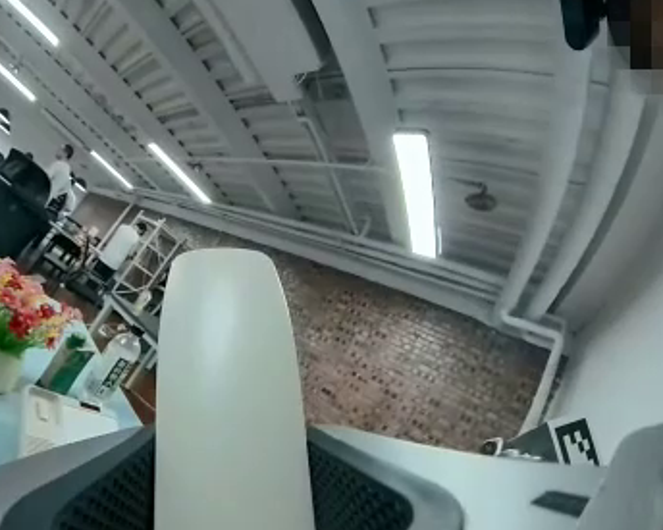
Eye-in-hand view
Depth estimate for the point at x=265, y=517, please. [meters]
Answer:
0.07
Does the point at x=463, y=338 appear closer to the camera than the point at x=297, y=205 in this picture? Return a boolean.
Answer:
true
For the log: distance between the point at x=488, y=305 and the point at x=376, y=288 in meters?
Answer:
1.20
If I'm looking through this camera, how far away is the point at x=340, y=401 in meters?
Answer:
2.87
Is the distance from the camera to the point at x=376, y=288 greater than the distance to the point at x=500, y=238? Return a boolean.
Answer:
true
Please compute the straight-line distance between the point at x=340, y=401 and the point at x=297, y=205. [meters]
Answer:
2.54
